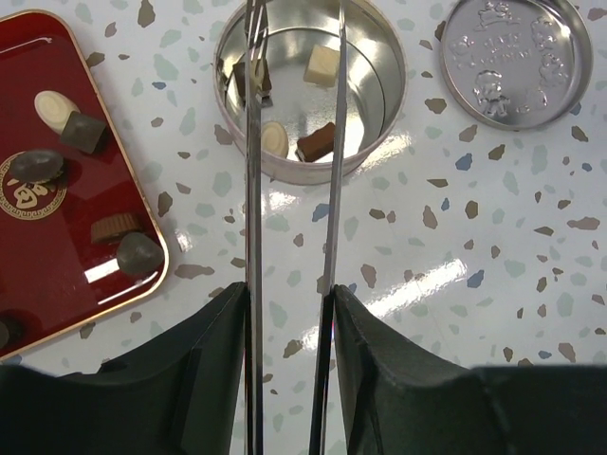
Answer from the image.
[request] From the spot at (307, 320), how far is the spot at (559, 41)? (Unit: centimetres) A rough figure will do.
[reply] approx. 34 cm
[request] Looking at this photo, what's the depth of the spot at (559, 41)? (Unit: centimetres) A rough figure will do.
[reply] approx. 34 cm
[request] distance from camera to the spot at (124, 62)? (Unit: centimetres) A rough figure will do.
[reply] approx. 31 cm
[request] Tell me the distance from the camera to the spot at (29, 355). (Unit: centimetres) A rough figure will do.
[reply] approx. 28 cm
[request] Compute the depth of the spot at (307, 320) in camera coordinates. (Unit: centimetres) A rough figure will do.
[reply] approx. 30 cm
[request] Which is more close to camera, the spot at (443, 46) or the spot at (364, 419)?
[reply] the spot at (364, 419)
